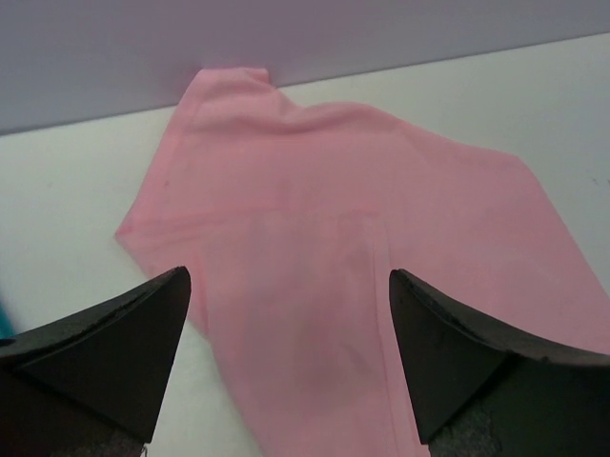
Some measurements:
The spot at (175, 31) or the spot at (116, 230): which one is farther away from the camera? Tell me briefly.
The spot at (116, 230).
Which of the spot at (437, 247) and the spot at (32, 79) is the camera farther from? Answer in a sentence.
The farther one is the spot at (437, 247).
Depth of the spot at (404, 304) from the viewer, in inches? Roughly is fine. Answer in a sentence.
It's about 5 in away.
